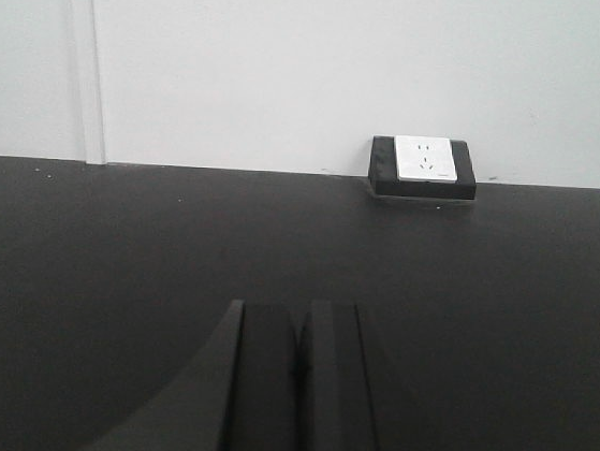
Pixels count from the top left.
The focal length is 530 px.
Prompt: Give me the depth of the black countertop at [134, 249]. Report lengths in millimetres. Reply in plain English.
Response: Seen from the camera, the black countertop at [134, 249] lies at a depth of 546 mm.

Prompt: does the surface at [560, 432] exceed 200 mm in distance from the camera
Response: Yes.

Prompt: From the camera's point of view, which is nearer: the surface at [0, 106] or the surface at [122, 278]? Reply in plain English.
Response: Between the surface at [122, 278] and the surface at [0, 106], the nearer to the camera turns out to be the surface at [122, 278].

